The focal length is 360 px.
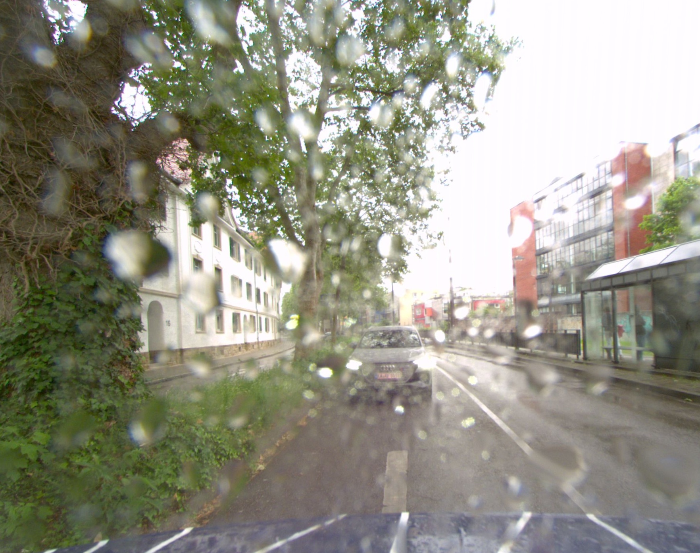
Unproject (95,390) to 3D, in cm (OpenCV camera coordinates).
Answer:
(-215, 101, 339)

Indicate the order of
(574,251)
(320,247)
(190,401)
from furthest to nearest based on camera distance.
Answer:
(574,251), (320,247), (190,401)

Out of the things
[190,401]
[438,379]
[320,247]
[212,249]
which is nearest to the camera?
[190,401]

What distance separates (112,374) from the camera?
360 centimetres

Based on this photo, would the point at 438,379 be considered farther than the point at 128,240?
Yes

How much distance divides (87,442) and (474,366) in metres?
12.8

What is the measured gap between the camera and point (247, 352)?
107 ft

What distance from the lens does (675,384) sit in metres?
6.82

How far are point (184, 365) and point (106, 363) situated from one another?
1941 centimetres

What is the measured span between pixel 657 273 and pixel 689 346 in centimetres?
189

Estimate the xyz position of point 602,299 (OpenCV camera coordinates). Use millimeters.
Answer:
(8230, 670, 10646)

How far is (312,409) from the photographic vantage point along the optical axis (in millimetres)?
7114

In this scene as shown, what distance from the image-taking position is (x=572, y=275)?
37029mm

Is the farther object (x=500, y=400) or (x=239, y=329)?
(x=239, y=329)

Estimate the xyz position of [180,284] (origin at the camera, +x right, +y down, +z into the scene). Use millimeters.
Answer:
(-9107, 617, 21920)

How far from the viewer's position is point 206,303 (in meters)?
24.9

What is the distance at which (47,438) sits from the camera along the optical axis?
9.59ft

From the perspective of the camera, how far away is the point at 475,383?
9656 millimetres

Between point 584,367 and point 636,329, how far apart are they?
181 cm

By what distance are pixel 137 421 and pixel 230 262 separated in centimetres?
2793

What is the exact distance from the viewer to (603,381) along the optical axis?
8.20m

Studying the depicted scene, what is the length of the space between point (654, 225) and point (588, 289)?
21.6 m

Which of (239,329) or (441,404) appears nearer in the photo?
(441,404)
